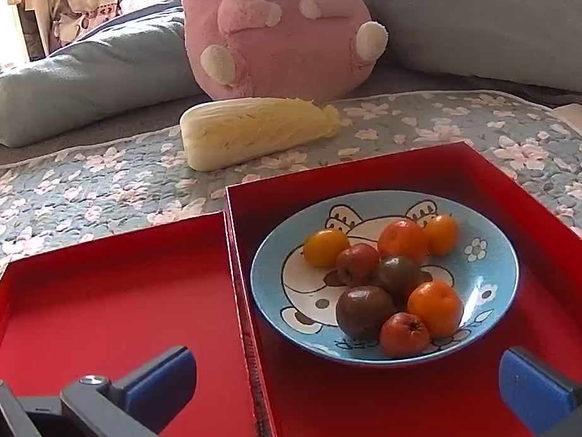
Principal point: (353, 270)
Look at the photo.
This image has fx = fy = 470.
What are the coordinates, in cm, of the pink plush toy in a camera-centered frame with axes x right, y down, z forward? -10.4, -34.7, 64.1
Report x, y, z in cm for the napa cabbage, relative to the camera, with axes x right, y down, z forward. -11.0, -13.5, 55.1
